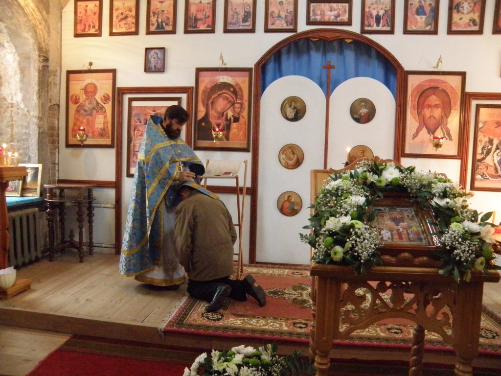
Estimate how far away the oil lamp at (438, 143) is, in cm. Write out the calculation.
Edge pixels: (437, 136), (437, 151)
Real size ≈ 16.4 cm
Apparent size = 151 - 136 = 15 px
Focal length ≈ 380 px
Depth = focal length · real size / apparent size = 380 · 16.4 / 15 = 415.5 cm
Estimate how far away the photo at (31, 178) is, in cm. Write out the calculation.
Edge pixels: (30, 163), (30, 197)
Real size ≈ 40.1 cm
Apparent size = 197 - 163 = 34 px
Depth = focal length · real size / apparent size = 380 · 40.1 / 34 = 448.2 cm
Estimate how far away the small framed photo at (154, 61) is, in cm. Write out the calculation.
Edge pixels: (154, 47), (154, 72)
Real size ≈ 30.9 cm
Apparent size = 72 - 47 = 25 px
Depth = focal length · real size / apparent size = 380 · 30.9 / 25 = 469.7 cm
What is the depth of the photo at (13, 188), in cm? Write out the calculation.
Edge pixels: (16, 180), (16, 197)
Real size ≈ 19.7 cm
Apparent size = 197 - 180 = 17 px
Depth = focal length · real size / apparent size = 380 · 19.7 / 17 = 440.4 cm
